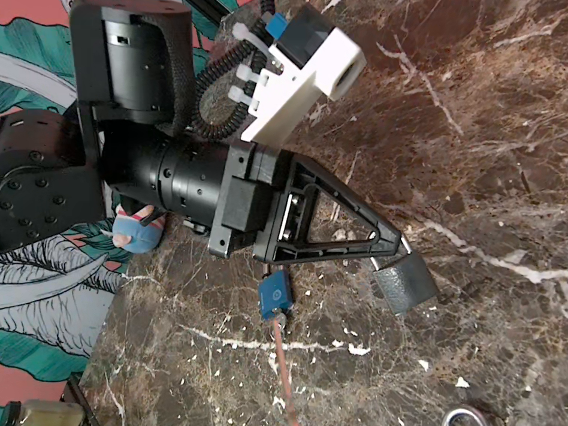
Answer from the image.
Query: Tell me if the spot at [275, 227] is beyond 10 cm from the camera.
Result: yes
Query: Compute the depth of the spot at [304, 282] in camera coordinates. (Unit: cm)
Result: 39.1
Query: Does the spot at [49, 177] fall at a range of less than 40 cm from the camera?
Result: yes
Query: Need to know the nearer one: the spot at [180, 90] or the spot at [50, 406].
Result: spot at [180, 90]
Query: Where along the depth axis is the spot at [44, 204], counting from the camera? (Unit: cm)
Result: 24.8
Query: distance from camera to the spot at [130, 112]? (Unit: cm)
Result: 24.6
